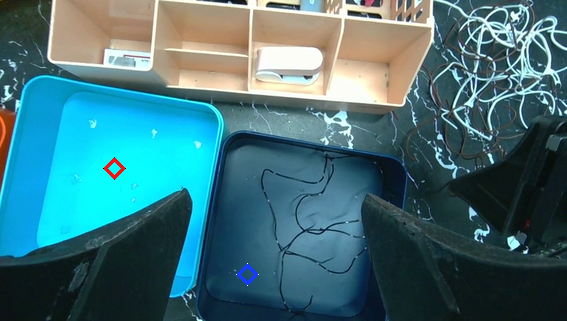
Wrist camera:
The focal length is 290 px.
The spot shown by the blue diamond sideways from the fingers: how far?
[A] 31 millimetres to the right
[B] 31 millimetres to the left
[B] 31 millimetres to the left
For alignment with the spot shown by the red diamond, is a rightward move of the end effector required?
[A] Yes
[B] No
[B] No
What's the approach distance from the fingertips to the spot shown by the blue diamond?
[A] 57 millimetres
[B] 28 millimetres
[B] 28 millimetres
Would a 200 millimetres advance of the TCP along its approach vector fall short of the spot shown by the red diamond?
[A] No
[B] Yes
[A] No
